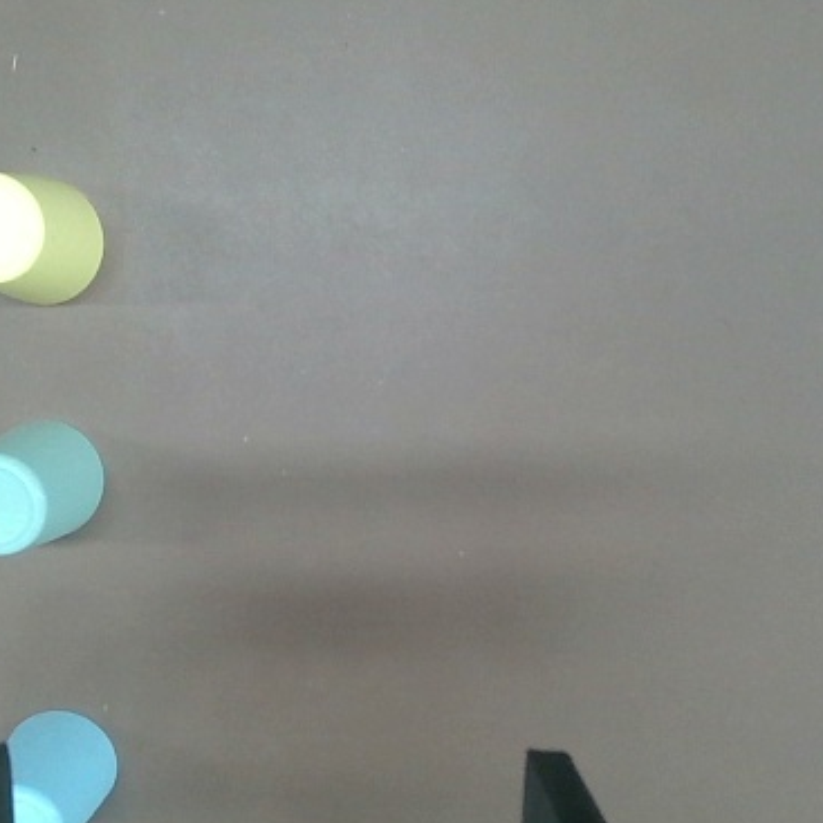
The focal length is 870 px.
gripper too close to the yellow cup seen at (23,236). which way should it move sideways, left or right? Right
Toward the blue cup seen at (28,489), does the yellow cup seen at (23,236) need to move up or down in the image? Down
As seen in the picture, which way should the gripper move horizontally to make room between itself and the blue cup seen at (28,489)? Right
